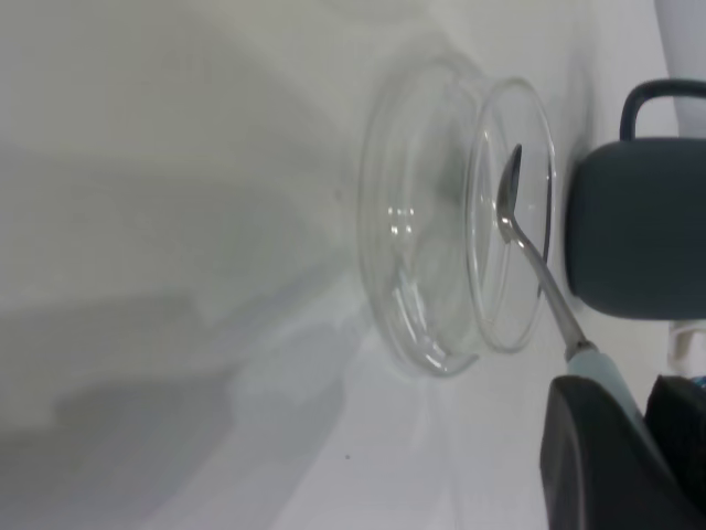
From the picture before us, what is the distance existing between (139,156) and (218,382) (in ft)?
0.14

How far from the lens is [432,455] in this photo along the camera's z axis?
0.21 meters

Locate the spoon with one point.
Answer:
[537, 271]

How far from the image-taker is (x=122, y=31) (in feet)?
0.34

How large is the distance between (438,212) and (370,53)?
57 mm

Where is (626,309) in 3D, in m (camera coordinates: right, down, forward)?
(0.136, 0.019, 0.348)

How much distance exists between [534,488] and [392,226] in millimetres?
187

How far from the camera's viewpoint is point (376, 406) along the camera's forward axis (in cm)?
18.0

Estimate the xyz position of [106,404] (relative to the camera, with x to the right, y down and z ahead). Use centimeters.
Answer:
(-3.9, 2.0, 10.5)

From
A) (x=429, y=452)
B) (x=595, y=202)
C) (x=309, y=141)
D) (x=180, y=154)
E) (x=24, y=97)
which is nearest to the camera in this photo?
(x=24, y=97)

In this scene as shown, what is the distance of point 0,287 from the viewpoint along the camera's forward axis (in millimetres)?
90

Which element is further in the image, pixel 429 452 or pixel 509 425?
pixel 509 425

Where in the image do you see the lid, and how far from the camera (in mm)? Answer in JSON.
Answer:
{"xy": [425, 277], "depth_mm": 202}

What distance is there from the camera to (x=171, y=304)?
0.379 feet

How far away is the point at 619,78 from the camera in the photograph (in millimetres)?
452

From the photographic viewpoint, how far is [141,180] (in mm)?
109

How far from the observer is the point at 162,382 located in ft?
0.38

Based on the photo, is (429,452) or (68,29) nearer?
(68,29)

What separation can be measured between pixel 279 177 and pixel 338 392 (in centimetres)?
5.5
